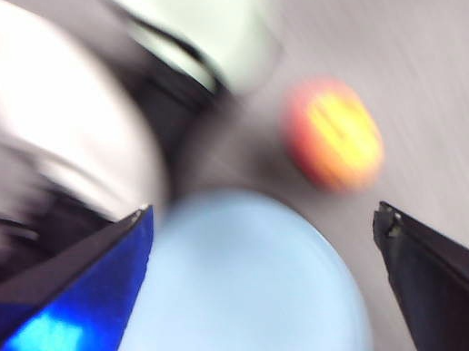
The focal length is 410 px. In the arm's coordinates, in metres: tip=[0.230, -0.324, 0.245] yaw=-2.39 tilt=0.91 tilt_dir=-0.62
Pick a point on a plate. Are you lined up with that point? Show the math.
Plate: at (250, 279)
Where the gripper would land if lowered vertically: (337, 311)
Error right in the image ≈ -0.070 m
Error up in the image ≈ 0.026 m
Image right, in the arm's axes = (cos(yaw), sin(yaw)) = (cos(-2.39), sin(-2.39)) = (-0.731, -0.683)
Image up, in the arm's axes = (-sin(yaw), cos(yaw)) = (0.683, -0.731)
Move = error right × image right + error up × image up = -0.070 × (-0.731, -0.683) + 0.026 × (0.683, -0.731) = (0.069, 0.029) m
Goal = tip + move = (0.230, -0.324) + (0.069, 0.029) = (0.299, -0.295) m
Length of the move = √(0.069² + 0.029²) = 0.075 m
Lined up (within 0.02 m)? 0.075 ≥ 0.02, so no
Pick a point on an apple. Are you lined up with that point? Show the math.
Apple: at (333, 134)
Where the gripper would land if lowered vertically: (337, 311)
Error right in the image ≈ 0.014 m
Error up in the image ≈ 0.124 m
Image right, in the arm's axes = (cos(yaw), sin(yaw)) = (cos(-2.39), sin(-2.39)) = (-0.731, -0.683)
Image up, in the arm's axes = (-sin(yaw), cos(yaw)) = (0.683, -0.731)
Move = error right × image right + error up × image up = 0.014 × (-0.731, -0.683) + 0.124 × (0.683, -0.731) = (0.074, -0.100) m
Goal = tip + move = (0.230, -0.324) + (0.074, -0.100) = (0.304, -0.424) m
Length of the move = √(0.074² + (-0.100)²) = 0.124 m
Lined up (within 0.02 m)? 0.124 ≥ 0.02, so no
